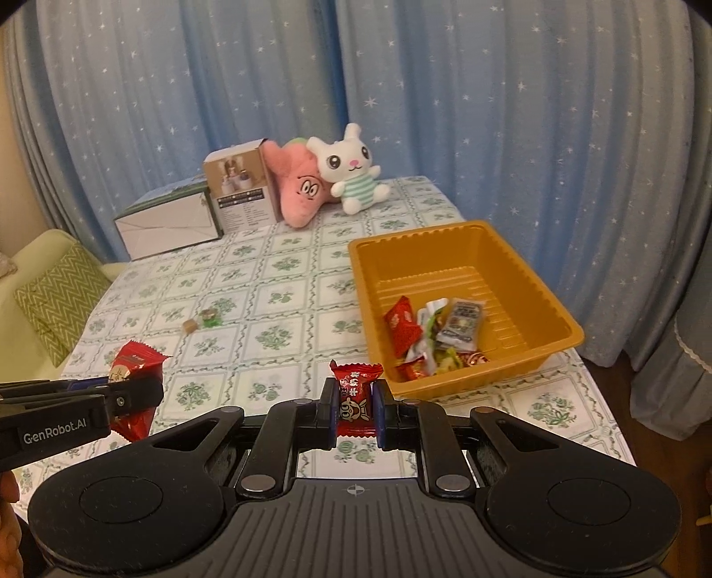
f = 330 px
Estimate how far from the lens the point at column 320, row 452 is. Answer in cm. Number only. 30.5
Given the point at column 453, row 532 and the point at column 292, row 338, return the one farther from the camera. point at column 292, row 338
the depth at the point at column 116, row 123? Answer in cm. Number only. 86.5
The point at column 462, row 531 and the point at column 552, row 53: which one is nearer to the camera? point at column 462, row 531
How far is the point at column 374, row 129 from me, looking through this camera? Answer in cm. Number only. 77.6
Distance between the point at column 320, row 452 and the point at column 374, row 129 please
Answer in cm. Number only. 77.0
